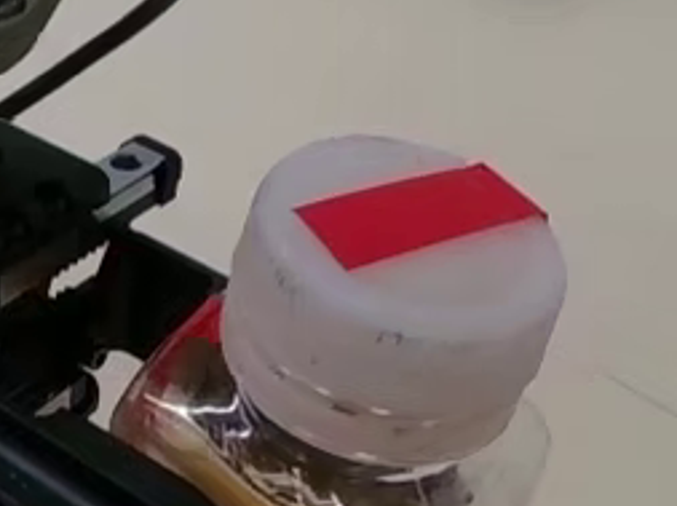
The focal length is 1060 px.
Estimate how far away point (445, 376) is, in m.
0.12
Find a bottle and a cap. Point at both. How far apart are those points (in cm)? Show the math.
Bottle: at (338, 400), depth ≈ 12.3 cm
Cap: at (397, 354), depth ≈ 11.6 cm
Gap across the image ≈ 0.8 cm
Depth gap = 12.3 − 11.6 = 0.7 cm
Straight-line distance = √(gap across the image² + depth gap²) = √(0.8² + 0.7²) = 1.1 cm
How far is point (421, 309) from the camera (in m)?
0.12
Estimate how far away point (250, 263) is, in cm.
12.9
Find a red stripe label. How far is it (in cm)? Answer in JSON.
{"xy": [386, 220], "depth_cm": 12.7}
